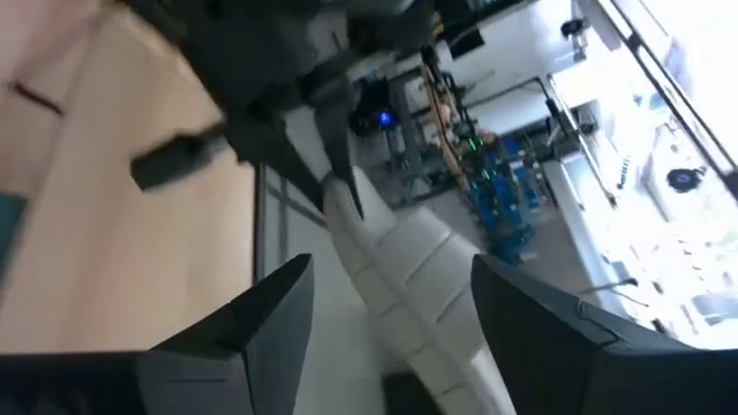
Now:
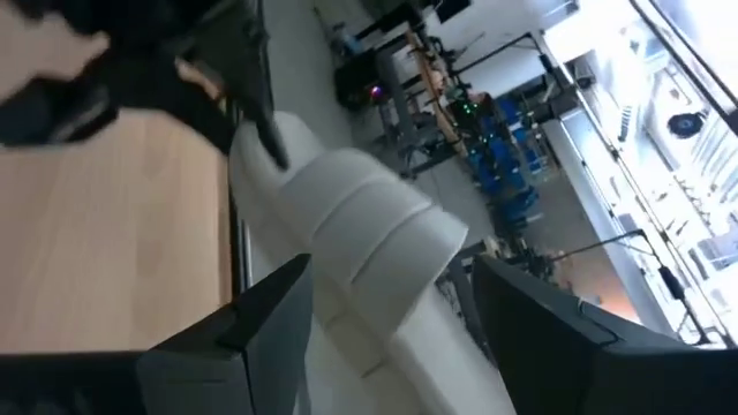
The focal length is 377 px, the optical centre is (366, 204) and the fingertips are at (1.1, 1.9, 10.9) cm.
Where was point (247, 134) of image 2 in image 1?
[342, 192]
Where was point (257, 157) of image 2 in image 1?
[351, 213]
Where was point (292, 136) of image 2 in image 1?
[364, 192]
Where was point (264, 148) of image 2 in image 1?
[354, 204]
